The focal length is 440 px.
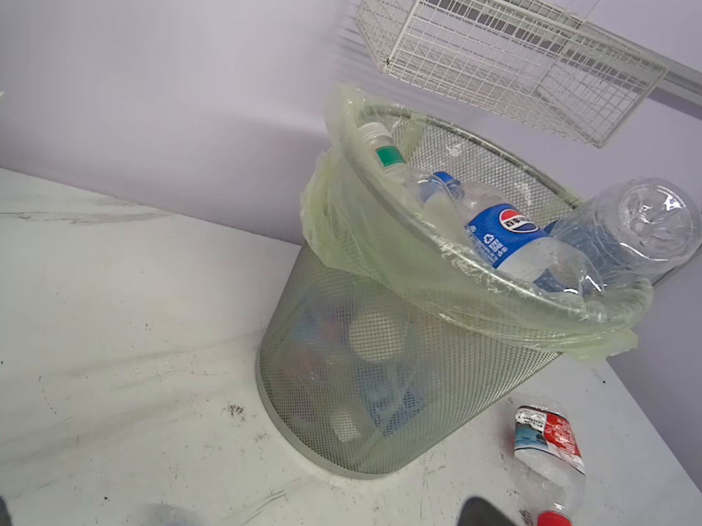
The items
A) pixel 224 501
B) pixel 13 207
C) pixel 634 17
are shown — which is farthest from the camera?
pixel 634 17

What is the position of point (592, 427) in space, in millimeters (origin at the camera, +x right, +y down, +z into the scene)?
(340, 229, 761)

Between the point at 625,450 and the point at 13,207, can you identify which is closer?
the point at 13,207

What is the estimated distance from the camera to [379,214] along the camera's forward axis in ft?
1.05

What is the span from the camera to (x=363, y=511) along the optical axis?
0.46 metres

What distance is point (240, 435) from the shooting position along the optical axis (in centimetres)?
44.8

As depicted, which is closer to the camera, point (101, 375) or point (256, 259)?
point (101, 375)

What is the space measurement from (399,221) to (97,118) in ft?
1.58

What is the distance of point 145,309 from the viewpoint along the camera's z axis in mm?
494

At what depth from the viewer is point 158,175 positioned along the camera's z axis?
2.065 feet

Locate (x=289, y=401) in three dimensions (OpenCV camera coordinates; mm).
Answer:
(-66, 135, 454)

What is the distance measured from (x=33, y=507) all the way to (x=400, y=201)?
0.36 metres

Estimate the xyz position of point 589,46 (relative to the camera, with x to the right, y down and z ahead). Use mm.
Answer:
(284, -254, 653)

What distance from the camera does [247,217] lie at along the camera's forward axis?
713 millimetres

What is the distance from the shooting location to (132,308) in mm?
485

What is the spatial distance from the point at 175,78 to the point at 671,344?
0.93 m

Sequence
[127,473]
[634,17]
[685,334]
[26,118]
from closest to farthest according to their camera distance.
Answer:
1. [127,473]
2. [26,118]
3. [634,17]
4. [685,334]

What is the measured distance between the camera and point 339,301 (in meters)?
0.38

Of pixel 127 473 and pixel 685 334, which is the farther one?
pixel 685 334

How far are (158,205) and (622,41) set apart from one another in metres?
0.65

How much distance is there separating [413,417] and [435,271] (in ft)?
0.52

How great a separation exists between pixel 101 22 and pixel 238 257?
33.8 centimetres

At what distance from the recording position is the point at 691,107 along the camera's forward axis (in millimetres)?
762
